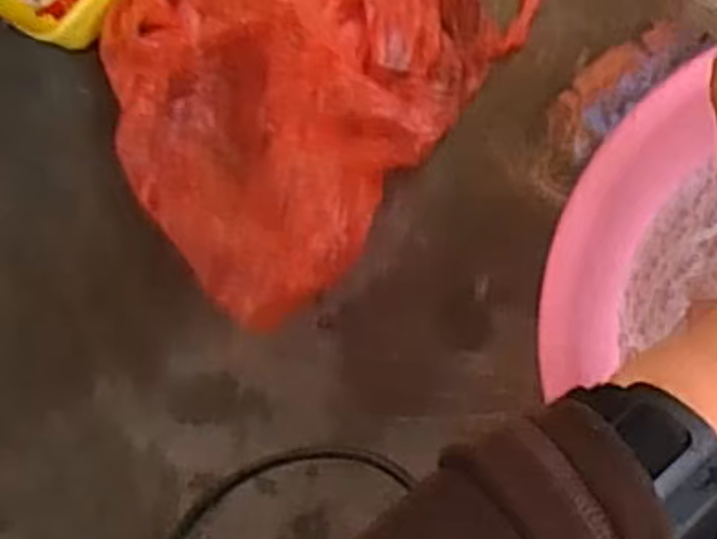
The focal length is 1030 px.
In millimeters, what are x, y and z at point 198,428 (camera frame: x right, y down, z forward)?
(-104, 108, 724)

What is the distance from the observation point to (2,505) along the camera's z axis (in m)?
0.774

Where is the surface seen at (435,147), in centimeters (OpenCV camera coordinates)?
(5.2, -8.0, 68.7)

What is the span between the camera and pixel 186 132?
2.396 feet

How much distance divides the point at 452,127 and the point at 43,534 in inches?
15.75

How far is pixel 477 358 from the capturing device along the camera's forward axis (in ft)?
2.224

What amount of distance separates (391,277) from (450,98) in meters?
0.125

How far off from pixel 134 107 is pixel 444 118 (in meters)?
0.202

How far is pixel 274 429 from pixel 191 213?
152mm

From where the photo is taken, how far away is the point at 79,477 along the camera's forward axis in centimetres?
75.5

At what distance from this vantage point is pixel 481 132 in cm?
68.5

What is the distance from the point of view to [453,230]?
2.251ft

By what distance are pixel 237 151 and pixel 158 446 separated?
20.7 cm

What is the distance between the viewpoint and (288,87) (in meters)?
0.685

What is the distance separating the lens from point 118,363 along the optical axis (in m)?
0.750

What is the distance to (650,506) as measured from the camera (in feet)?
0.831

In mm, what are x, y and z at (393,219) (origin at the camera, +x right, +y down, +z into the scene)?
(25, -33, 696)

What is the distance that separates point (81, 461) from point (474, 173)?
0.337 metres
